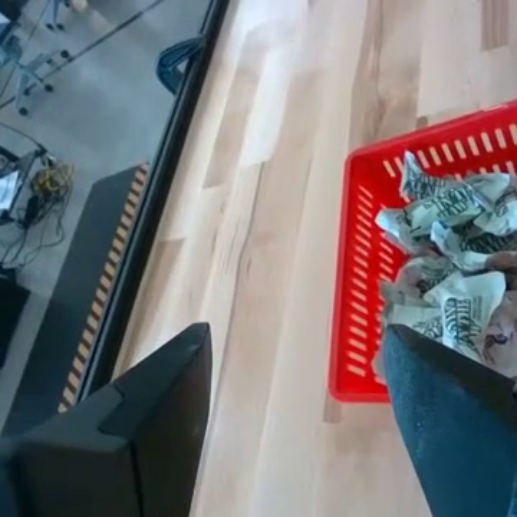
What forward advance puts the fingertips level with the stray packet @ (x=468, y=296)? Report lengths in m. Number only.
0.104
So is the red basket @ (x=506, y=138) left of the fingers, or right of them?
right
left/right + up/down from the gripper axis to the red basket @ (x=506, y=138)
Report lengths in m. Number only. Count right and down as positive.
0.124, -0.034
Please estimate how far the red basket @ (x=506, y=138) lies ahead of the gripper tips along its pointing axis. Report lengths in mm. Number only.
161
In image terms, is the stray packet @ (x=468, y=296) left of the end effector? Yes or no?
No.
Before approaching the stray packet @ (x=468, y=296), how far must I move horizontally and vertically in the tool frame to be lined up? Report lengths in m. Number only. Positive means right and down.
0.089, 0.034
